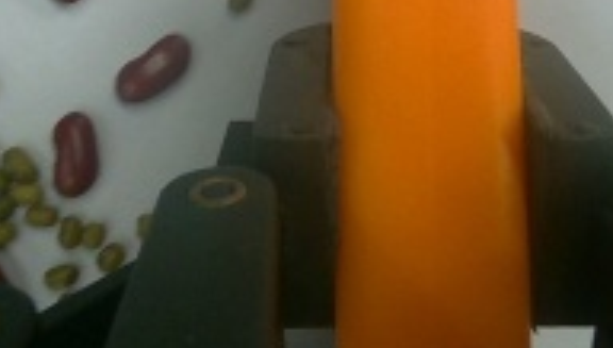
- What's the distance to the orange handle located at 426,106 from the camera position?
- 7 cm
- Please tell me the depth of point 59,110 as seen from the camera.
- 13 cm
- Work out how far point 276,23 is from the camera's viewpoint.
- 14 cm
